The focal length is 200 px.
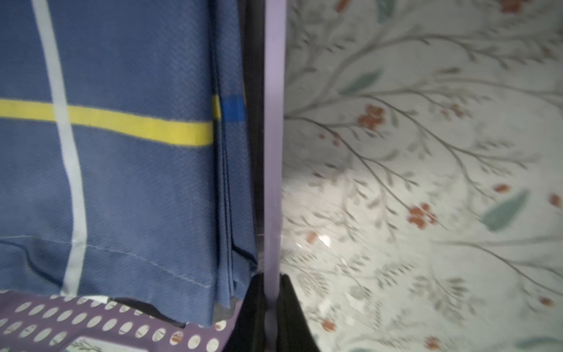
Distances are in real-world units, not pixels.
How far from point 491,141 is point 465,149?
1.4cm

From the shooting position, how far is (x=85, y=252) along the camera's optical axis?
109mm

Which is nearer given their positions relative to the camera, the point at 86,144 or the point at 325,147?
the point at 86,144

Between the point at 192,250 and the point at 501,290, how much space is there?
217mm

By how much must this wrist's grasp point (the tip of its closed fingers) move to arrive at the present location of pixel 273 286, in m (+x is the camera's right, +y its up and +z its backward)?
(-0.001, 0.010, 0.019)

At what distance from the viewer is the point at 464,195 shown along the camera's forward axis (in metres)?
0.136

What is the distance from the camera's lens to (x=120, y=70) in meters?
0.076

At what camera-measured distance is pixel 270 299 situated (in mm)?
76

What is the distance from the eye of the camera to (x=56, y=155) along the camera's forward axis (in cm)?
9.6

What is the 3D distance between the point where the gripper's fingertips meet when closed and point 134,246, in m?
0.074

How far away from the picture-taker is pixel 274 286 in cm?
7.6

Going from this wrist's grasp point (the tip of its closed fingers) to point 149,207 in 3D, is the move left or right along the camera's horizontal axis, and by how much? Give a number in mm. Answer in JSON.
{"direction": "left", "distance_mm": 58}

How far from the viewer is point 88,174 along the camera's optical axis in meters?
0.095

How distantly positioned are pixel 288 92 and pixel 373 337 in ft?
0.661

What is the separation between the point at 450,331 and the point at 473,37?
199mm

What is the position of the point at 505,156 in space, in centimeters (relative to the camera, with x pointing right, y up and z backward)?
(15.0, 1.0, -12.8)

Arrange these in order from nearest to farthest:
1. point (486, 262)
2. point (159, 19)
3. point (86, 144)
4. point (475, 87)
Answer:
point (159, 19)
point (86, 144)
point (475, 87)
point (486, 262)

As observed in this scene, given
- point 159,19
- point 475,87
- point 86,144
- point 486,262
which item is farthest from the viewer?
point 486,262

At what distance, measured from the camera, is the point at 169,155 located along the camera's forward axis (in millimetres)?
80

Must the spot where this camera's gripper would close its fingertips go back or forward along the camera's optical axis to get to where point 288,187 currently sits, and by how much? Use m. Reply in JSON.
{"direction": "forward", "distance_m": 0.058}

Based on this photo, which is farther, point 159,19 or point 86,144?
point 86,144

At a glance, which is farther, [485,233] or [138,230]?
[485,233]

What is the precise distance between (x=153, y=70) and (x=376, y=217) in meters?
0.157

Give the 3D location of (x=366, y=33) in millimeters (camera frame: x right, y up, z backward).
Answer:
(59, 83, -126)

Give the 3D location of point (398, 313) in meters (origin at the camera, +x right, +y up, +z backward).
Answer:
(0.102, -0.107, -0.161)

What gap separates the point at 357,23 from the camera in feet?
0.413

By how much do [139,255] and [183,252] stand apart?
0.027 m
